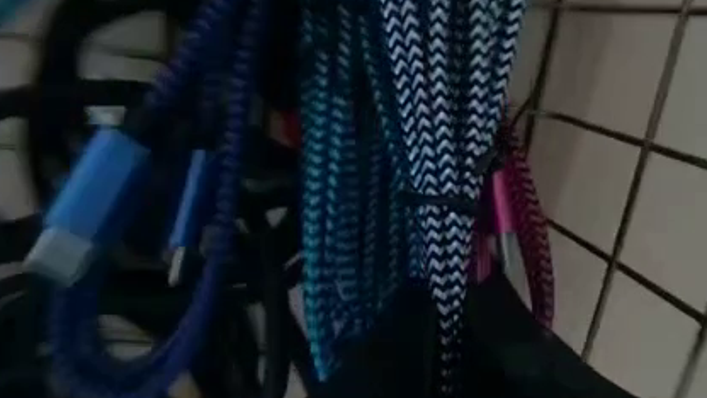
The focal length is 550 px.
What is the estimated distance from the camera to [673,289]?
0.17 meters

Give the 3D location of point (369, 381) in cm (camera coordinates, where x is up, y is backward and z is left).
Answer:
(-2.2, -6.5, -0.2)

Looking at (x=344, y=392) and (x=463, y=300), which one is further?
(x=463, y=300)

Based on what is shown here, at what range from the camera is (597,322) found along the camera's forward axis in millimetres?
173

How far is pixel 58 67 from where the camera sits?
14.3cm

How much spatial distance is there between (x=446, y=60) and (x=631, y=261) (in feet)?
0.36

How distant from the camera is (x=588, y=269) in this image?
167 millimetres

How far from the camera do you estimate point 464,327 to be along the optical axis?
3.38 inches

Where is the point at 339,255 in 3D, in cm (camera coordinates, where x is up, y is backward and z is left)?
(-1.2, -11.8, 0.3)

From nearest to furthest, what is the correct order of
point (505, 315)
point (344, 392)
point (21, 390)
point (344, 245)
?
point (344, 392) → point (505, 315) → point (344, 245) → point (21, 390)

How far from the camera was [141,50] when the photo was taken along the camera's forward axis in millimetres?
144

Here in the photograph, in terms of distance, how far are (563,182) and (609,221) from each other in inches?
0.80

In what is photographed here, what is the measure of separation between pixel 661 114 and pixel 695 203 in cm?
3.2

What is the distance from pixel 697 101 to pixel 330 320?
0.12 m

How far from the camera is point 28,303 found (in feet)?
0.52

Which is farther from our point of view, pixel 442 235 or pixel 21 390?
pixel 21 390

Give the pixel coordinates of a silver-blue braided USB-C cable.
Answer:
(430,109)

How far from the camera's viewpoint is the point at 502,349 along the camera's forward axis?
0.07 metres
